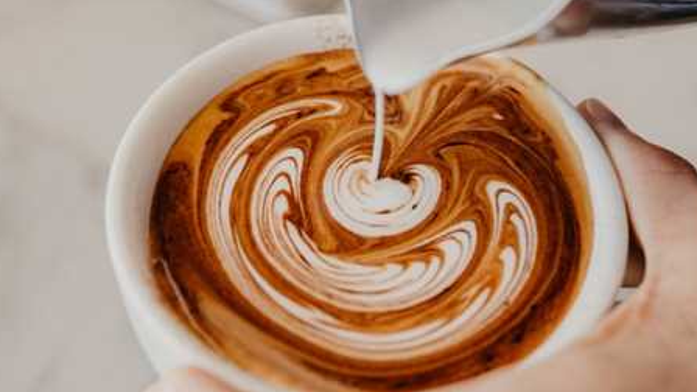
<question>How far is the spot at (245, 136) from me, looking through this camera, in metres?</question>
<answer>Close to 0.42 m.</answer>
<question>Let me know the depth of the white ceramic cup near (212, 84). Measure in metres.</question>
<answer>That's 0.41 m.</answer>
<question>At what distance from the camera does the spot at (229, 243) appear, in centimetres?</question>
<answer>40 cm, roughly.</answer>
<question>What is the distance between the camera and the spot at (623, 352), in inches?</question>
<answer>Roughly 14 in.</answer>
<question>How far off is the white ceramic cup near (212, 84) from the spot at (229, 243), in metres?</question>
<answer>That's roughly 0.04 m.</answer>
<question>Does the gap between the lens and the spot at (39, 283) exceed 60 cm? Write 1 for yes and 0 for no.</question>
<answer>0</answer>
